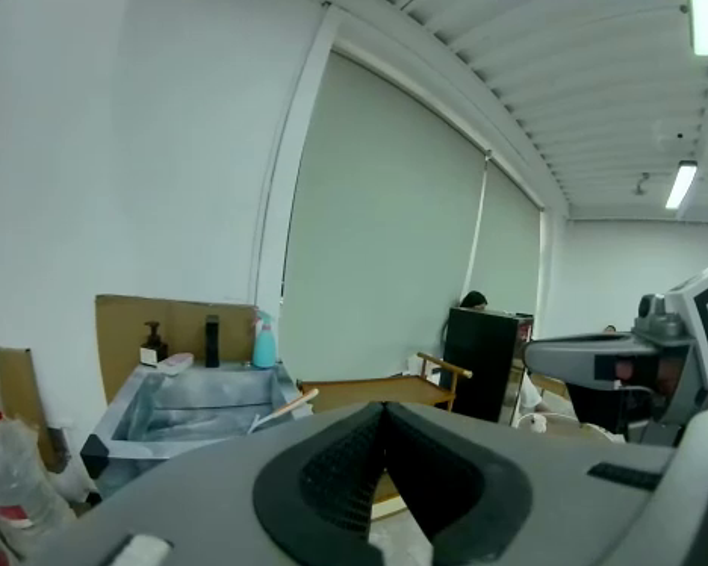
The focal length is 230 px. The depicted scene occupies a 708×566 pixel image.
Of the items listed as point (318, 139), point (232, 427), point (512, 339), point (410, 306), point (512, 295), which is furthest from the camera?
point (512, 295)

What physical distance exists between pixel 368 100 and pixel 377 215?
2.544ft

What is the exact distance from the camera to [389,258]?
144.6 centimetres

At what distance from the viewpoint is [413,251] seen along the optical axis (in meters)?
1.562

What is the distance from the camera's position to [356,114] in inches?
48.29

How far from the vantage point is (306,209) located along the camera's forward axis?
1124 mm

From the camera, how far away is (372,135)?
4.256 ft

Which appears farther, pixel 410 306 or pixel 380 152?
pixel 410 306

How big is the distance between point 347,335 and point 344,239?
549mm

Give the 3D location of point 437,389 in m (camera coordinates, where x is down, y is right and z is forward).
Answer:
(0.525, 0.405, 1.003)

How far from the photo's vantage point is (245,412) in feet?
2.181

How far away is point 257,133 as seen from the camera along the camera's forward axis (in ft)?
2.698

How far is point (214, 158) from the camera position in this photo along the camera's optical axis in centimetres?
75.5

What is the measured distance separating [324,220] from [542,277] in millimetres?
3514

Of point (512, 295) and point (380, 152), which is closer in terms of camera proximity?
point (380, 152)

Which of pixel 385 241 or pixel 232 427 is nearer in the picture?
pixel 232 427

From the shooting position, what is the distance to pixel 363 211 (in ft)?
4.294

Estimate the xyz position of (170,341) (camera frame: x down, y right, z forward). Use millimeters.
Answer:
(200, -660, 696)

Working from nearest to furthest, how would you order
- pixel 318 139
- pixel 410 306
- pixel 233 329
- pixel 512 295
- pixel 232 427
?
pixel 232 427
pixel 233 329
pixel 318 139
pixel 410 306
pixel 512 295

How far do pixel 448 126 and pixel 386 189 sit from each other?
1.014 m

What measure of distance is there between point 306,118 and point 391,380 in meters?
1.304

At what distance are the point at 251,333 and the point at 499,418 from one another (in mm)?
1250

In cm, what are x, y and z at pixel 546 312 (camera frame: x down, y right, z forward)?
(45.2, 304.3, 287.5)
